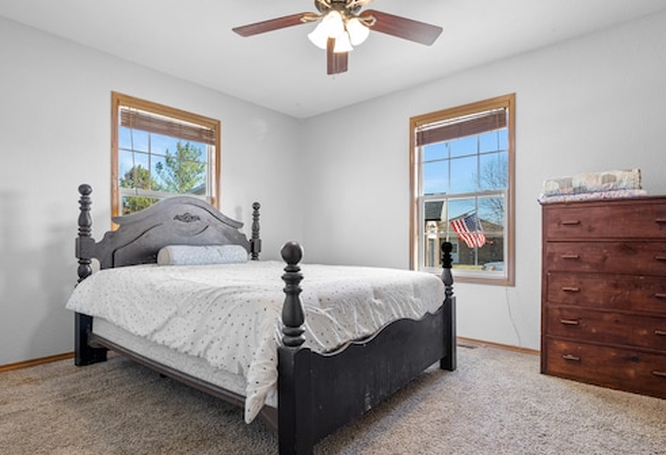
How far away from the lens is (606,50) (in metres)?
2.98

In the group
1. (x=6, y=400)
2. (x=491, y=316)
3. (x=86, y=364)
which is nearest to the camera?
(x=6, y=400)

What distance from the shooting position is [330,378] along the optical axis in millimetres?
1635

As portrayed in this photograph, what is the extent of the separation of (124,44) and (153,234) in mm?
1637

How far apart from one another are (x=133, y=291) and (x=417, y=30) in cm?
243

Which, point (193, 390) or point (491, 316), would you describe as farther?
point (491, 316)

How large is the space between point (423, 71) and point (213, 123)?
2.28 metres

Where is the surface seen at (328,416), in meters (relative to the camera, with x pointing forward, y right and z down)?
(1.62, -0.02, 0.83)

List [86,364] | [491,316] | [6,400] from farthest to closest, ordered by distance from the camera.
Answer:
[491,316], [86,364], [6,400]

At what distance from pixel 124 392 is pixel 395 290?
187 cm

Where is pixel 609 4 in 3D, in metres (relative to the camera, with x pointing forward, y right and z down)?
(2.69, 1.94, -1.56)

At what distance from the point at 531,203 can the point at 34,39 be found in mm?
4291

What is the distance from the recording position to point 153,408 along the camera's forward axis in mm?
2183

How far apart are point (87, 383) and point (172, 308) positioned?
1.14 metres

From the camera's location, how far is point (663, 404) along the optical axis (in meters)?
2.19

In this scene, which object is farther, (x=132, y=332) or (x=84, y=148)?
(x=84, y=148)

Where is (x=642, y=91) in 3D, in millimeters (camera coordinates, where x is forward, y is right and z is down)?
(2824, 2300, -1007)

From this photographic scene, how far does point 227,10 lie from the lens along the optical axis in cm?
281

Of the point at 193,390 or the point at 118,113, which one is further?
the point at 118,113

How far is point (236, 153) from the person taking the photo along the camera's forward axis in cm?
443

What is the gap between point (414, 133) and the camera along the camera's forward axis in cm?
407

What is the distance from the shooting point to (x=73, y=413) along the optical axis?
2118 millimetres

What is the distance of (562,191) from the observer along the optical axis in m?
2.73
